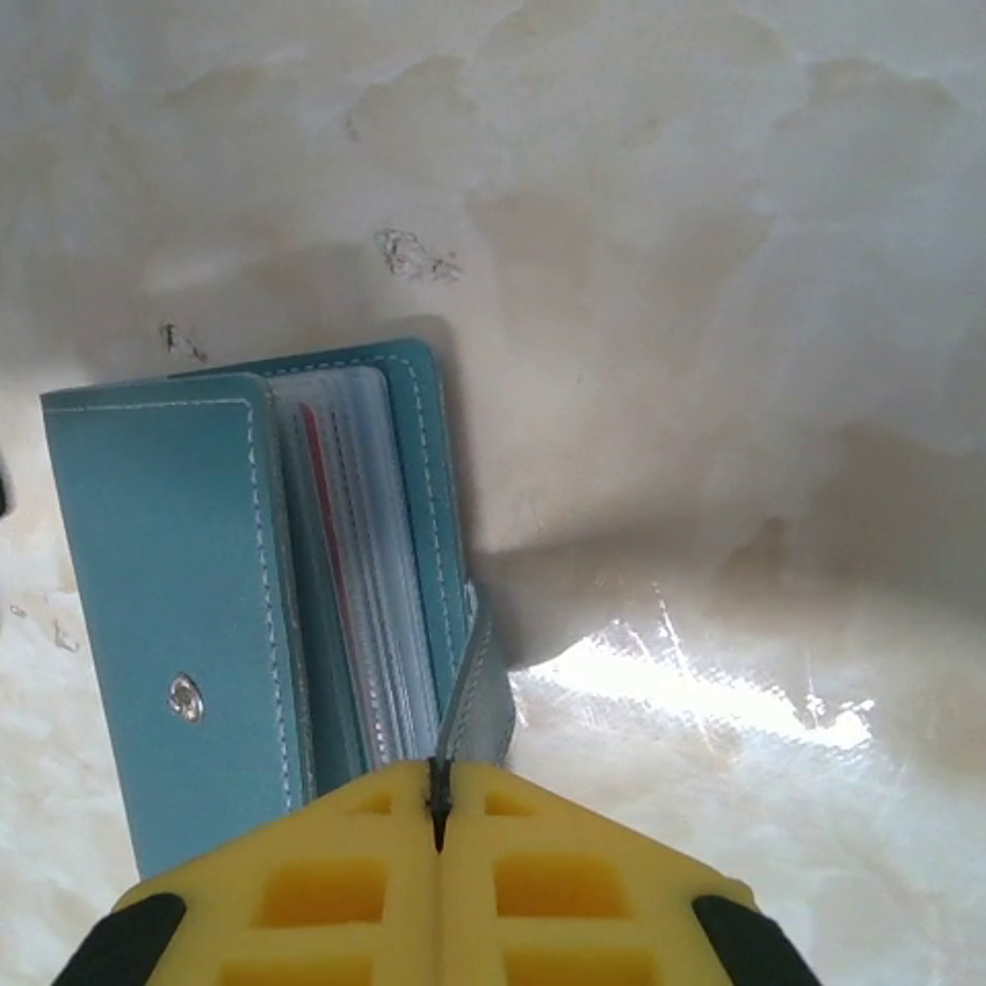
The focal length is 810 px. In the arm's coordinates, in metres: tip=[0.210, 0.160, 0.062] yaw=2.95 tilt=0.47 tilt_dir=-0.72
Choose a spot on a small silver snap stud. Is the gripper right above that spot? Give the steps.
Small silver snap stud: pixel (187, 701)
Spot straight below the gripper: (566, 641)
Gap right in the image: about -0.055 m
Gap up in the image: about -0.006 m
Image right, in the arm's axes = (cos(yaw), sin(yaw)) = (cos(2.95), sin(2.95)) = (-0.982, 0.190)
Image up, in the arm's axes = (-sin(yaw), cos(yaw)) = (-0.190, -0.982)
Move = gap right * image right + gap up * image up = -0.055 * (-0.982, 0.190) + (-0.006) * (-0.190, -0.982) = (0.055, -0.005) m
New position = tip + move = (0.210, 0.160) + (0.055, -0.005) = (0.265, 0.155) m
Distance to move = sqrt(0.055^2 + (-0.005)^2) = 0.055 m
Lined up (within 0.02 m)? 0.055 >= 0.02, so no
